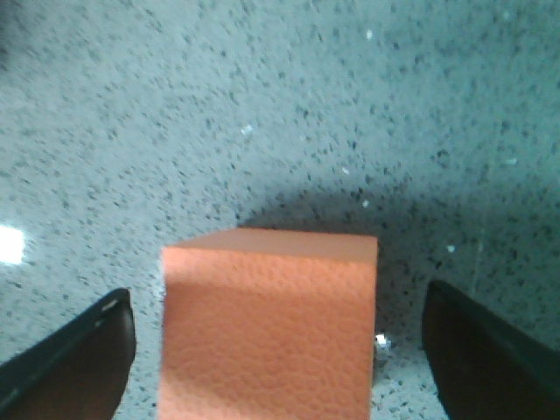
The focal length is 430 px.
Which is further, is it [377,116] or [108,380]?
[377,116]

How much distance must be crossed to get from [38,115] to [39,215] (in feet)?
0.154

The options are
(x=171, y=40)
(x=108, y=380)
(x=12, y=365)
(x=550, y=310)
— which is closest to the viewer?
(x=12, y=365)

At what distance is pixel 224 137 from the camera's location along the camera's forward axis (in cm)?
18.1

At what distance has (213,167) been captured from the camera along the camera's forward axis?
0.599 feet

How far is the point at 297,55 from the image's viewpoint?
17.3 cm

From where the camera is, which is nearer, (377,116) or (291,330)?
(291,330)

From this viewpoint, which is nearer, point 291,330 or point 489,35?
point 291,330

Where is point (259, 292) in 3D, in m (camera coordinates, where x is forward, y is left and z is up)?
(0.115, 0.005, -0.025)

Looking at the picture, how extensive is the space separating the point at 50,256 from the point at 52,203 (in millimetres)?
25

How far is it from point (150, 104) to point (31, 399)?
0.461ft

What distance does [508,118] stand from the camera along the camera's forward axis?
15.4cm

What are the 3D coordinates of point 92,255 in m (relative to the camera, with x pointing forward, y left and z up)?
(0.197, 0.084, -0.026)

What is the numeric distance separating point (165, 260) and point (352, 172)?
0.266ft

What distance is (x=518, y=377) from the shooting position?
2.98 inches

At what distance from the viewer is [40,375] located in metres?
0.075

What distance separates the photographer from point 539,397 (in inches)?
2.75

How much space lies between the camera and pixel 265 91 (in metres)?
0.176

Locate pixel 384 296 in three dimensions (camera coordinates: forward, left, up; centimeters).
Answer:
(16.6, -4.1, -3.7)

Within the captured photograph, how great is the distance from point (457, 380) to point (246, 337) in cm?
5.3

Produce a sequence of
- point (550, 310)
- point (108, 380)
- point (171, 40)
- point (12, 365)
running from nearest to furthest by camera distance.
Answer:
point (12, 365) → point (108, 380) → point (550, 310) → point (171, 40)

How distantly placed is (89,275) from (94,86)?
3.37 inches

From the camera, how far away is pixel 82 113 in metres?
0.197
